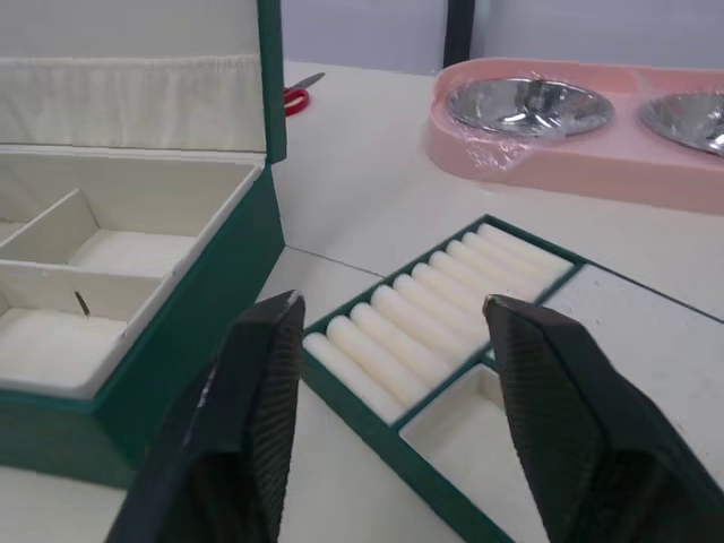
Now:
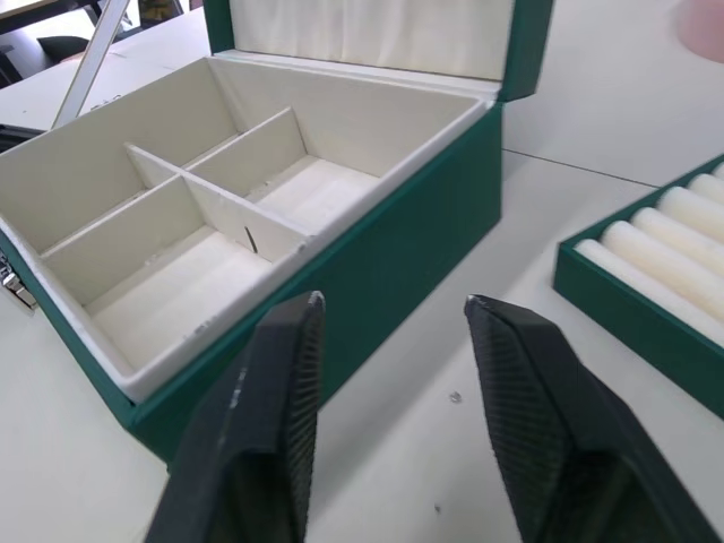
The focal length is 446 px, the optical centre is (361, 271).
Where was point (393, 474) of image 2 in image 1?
out of view
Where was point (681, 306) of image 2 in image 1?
[369, 384]
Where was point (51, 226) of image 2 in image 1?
out of view
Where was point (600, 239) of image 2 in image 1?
[326, 329]
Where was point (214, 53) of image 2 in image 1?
out of view
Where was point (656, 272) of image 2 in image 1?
[359, 356]
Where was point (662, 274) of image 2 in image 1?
[362, 358]
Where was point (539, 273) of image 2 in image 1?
hidden
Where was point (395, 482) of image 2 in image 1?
out of view
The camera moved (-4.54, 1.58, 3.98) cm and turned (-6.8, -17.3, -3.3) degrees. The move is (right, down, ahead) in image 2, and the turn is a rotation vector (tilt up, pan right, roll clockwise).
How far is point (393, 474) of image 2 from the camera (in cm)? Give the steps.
Same point in image 1: out of view, so can't triangulate
Depth ≈ 14.0 cm
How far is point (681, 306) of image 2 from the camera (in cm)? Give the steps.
Same point in image 1: (369, 384)
Lens distortion: small
Corrected for the turn = (369, 384) rotated by (6.8, 17.3, 3.3) degrees = (502, 337)
Parallax in x = 502 - 681 = -179 px
Pixels from centre = 502 - 361 = 141 px
Depth = (focal length * move right - pixels from centre * move ahead) / parallax = (446 * (-4.54) - 141 * 3.98) / (-179) = (-2024.84 - 561.18) / (-179) = -2586.02 / (-179) = 14.4 cm
